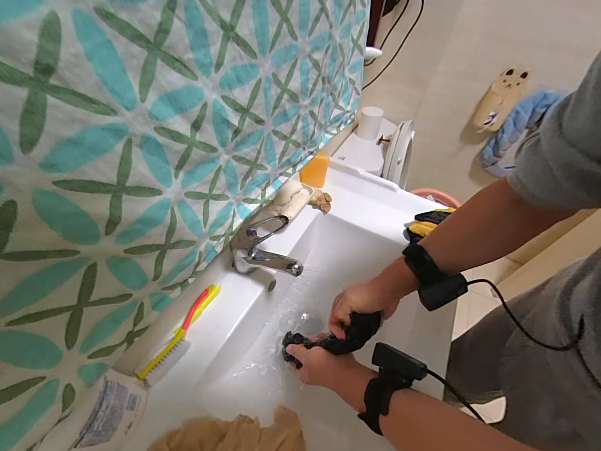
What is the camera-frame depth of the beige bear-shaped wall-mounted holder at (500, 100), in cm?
111.7
